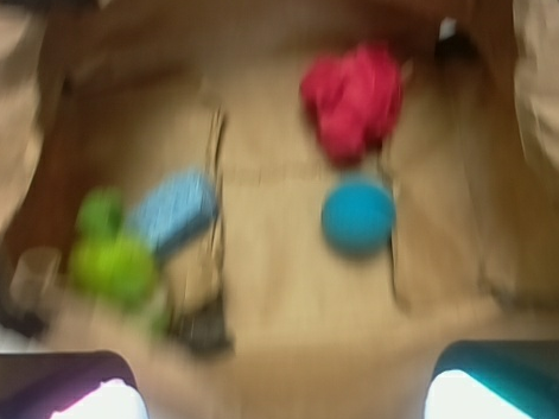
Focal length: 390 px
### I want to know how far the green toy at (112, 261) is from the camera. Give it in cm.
17.5cm

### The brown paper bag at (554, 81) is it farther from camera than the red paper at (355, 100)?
No

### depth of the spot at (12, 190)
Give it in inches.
5.1in

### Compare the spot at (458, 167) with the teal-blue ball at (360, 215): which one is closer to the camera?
The teal-blue ball at (360, 215)

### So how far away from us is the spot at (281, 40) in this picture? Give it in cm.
25.0cm

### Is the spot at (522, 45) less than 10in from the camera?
Yes

